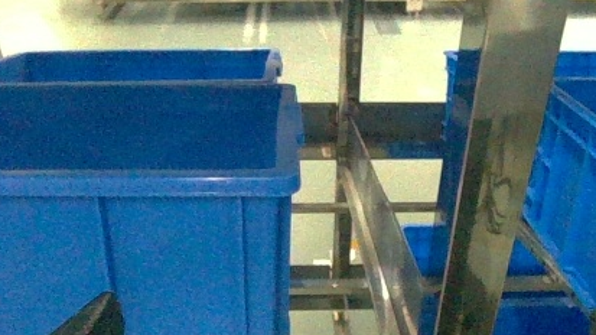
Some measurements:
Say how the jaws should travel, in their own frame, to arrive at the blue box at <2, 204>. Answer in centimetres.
left by 23 cm; down by 16 cm; forward by 26 cm

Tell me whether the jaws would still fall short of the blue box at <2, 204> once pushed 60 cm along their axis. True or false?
false

